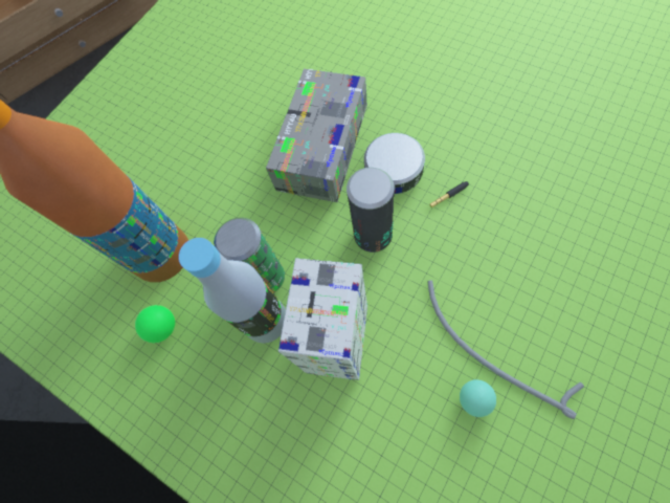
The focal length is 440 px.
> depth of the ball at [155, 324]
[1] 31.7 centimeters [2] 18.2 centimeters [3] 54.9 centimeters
3
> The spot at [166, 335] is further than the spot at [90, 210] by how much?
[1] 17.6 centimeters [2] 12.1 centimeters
2
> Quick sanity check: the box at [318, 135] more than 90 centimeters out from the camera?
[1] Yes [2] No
2
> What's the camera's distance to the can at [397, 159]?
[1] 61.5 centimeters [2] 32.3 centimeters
1
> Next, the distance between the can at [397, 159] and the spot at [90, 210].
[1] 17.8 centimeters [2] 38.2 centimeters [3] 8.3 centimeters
2
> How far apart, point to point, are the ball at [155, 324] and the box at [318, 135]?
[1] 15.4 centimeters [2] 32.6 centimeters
2
